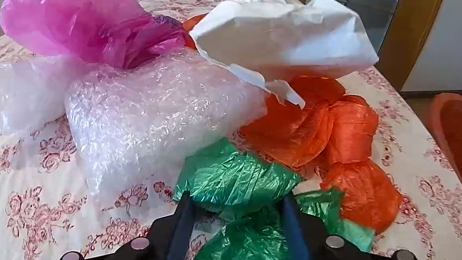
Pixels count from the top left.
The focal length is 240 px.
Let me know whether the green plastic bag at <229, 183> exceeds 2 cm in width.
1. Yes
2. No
1.

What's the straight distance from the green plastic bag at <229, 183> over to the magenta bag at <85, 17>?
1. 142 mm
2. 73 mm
1.

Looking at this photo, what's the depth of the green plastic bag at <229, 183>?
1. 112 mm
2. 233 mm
1.

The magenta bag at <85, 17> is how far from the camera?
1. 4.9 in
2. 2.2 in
1.

